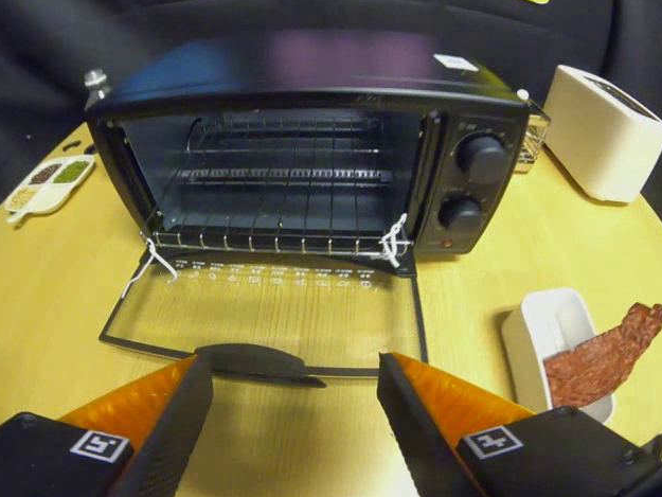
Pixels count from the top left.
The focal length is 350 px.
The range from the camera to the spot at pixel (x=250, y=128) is 44.7 centimetres.
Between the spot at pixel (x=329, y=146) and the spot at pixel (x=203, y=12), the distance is 48.4 centimetres.
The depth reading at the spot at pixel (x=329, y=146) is 41.6 centimetres.
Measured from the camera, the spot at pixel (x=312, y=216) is 34.7 centimetres away.
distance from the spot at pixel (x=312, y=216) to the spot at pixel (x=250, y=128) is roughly 20.6 centimetres
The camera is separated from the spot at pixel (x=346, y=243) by 30.1 centimetres.
